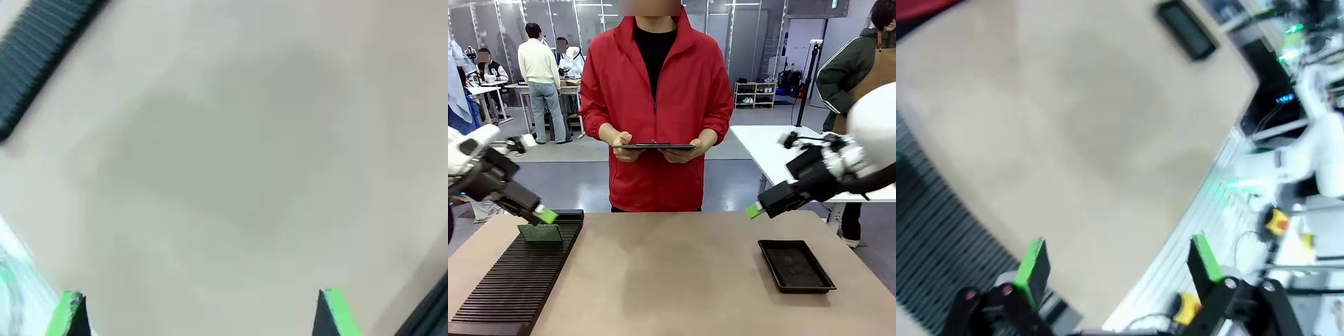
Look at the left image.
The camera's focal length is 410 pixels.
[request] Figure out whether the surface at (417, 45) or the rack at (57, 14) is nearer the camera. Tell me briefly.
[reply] the surface at (417, 45)
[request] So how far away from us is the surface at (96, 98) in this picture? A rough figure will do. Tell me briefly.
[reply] 53 cm.
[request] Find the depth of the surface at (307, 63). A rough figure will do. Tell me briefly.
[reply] It's 44 cm away.
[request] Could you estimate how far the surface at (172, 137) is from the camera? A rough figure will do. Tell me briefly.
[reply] It's about 47 cm away.
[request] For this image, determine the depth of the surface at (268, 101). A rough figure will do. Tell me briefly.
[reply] It's roughly 44 cm from the lens.
